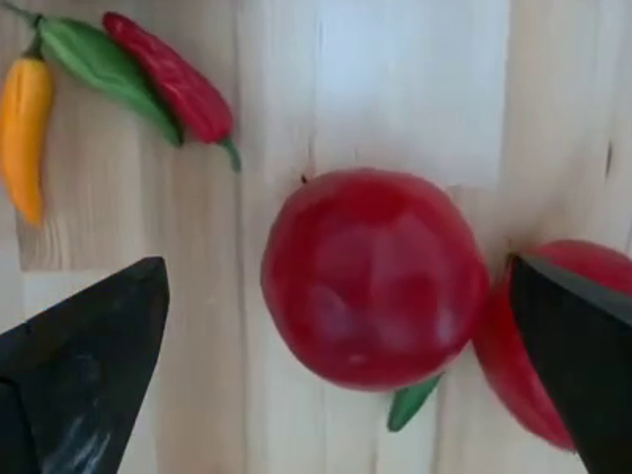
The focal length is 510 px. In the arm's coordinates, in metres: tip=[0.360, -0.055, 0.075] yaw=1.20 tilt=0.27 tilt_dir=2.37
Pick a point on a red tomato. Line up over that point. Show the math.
Red tomato: at (373, 278)
Where the gripper would land: (319, 250)
Offset right in the image: about 0.013 m
Offset up in the image: about -0.007 m
Image right, in the arm's axes = (cos(yaw), sin(yaw)) = (cos(1.20), sin(1.20)) = (0.362, 0.932)
Image up, in the arm's axes = (-sin(yaw), cos(yaw)) = (-0.932, 0.362)
Move = offset right * image right + offset up * image up = 0.013 * (0.362, 0.932) + (-0.007) * (-0.932, 0.362) = (0.011, 0.010) m
Goal = tip + move = (0.360, -0.055) + (0.011, 0.010) = (0.371, -0.045) m
Length of the move = sqrt(0.011^2 + 0.010^2) = 0.015 m
Lined up to begin with (within 0.02 m)? 0.015 < 0.02, so yes
